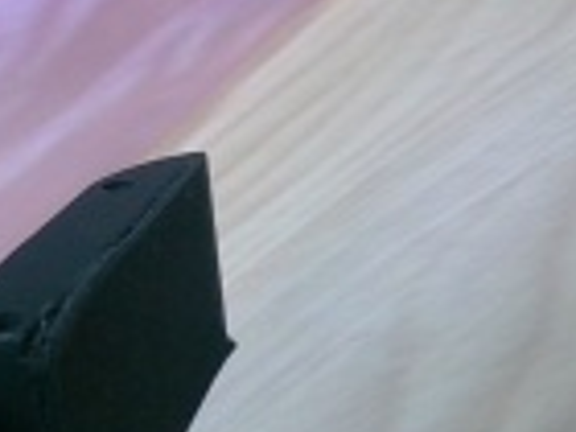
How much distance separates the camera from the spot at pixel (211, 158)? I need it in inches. 7.2
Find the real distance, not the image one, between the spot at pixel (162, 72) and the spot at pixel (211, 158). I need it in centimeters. 2.7
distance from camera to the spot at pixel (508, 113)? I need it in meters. 0.170
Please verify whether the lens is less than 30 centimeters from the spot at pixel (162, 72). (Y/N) Y.
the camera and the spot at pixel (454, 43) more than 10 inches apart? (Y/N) N.
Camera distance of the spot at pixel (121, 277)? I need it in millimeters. 81
